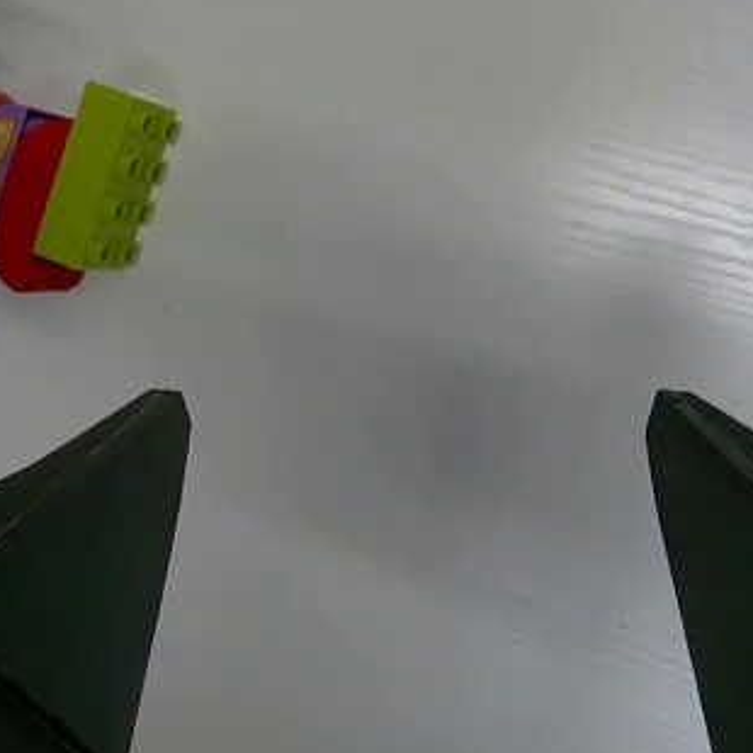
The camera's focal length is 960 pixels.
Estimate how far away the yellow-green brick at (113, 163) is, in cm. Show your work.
Real size ~ 6.2 cm
Edges: (80, 267), (135, 96)
Apparent size = sqrt((135 - 80)**2 + (267 - 96)**2) = 180 px
Depth = focal length * real size / apparent size = 960 * 6.2 / 180 = 33.1 cm
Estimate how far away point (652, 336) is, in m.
0.315
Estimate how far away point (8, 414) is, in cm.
36.8
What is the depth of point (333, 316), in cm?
33.9
